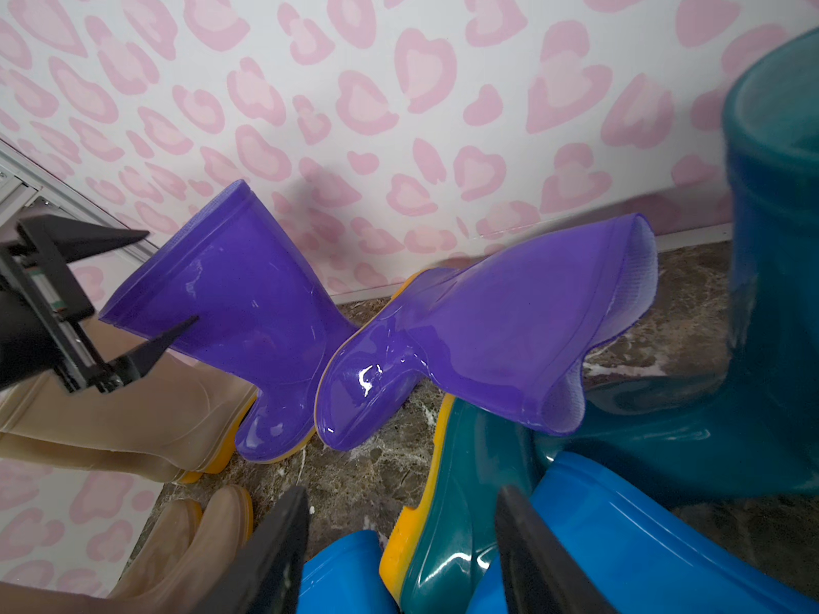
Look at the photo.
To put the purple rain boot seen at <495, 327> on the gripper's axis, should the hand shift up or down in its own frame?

down

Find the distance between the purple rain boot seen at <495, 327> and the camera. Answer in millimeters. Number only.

259

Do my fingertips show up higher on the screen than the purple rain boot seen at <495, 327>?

no

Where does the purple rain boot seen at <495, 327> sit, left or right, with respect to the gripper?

right

